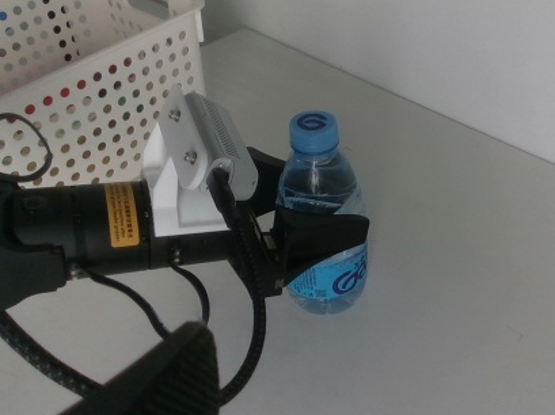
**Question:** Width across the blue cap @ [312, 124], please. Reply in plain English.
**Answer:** The blue cap @ [312, 124] is roughly 3.2 centimetres across.

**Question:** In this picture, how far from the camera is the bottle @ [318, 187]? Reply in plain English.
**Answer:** The bottle @ [318, 187] sits 41.6 centimetres from the camera.

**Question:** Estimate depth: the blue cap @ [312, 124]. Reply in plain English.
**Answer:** The blue cap @ [312, 124] appears at a camera distance of 40.8 centimetres.

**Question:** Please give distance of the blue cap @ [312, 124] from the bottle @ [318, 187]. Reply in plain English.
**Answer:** The straight-line distance between the blue cap @ [312, 124] and the bottle @ [318, 187] is 4.3 centimetres.

